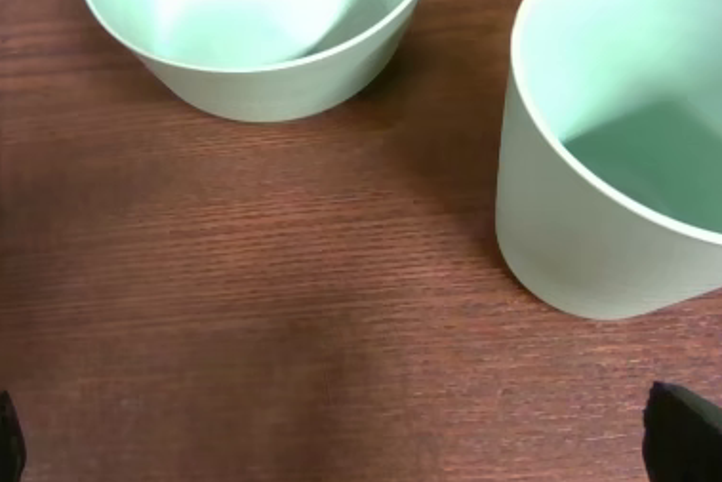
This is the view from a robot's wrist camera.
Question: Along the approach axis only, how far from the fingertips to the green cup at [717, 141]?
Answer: 8.6 centimeters.

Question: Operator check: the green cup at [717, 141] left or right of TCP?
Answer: Right.

